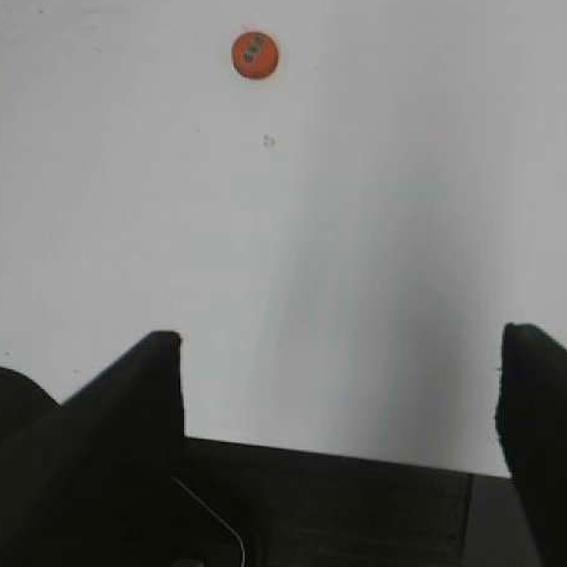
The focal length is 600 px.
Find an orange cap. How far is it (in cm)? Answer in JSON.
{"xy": [256, 54], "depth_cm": 38.0}
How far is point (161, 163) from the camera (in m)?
0.375
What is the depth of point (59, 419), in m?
0.086
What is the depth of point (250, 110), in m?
0.387
